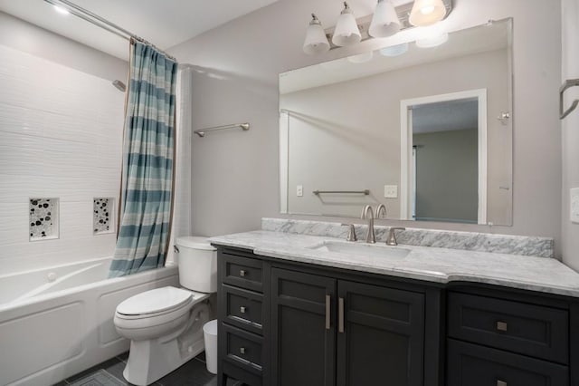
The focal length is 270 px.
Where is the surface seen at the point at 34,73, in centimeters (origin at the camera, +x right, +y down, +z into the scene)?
(-207, -97, 222)

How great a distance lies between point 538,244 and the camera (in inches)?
48.2

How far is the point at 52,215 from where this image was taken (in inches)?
92.1

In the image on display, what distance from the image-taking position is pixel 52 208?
2.35 metres

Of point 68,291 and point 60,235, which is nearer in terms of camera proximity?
point 68,291

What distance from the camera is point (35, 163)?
221cm

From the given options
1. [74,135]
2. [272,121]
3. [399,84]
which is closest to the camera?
[399,84]

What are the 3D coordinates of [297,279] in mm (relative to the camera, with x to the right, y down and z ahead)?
(35, 398, 1262)

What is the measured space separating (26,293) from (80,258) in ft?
1.46

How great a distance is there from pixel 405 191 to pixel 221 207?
1.46m

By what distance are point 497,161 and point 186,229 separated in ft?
7.49

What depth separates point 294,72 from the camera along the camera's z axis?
191 centimetres

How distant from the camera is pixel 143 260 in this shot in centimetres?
221

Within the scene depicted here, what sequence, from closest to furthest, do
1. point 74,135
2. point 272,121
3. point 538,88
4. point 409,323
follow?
point 409,323, point 538,88, point 272,121, point 74,135

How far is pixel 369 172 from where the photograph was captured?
5.38 feet

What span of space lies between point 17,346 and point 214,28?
2567 mm

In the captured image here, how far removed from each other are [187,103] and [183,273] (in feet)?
4.88

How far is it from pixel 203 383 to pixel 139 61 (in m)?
2.36

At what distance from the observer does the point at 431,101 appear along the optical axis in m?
1.46

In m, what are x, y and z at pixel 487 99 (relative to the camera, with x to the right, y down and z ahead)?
(0.96, -0.46, 1.33)

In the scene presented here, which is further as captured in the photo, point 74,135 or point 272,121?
point 74,135

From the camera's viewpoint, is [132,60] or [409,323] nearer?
[409,323]

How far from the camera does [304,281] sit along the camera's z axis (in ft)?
4.08
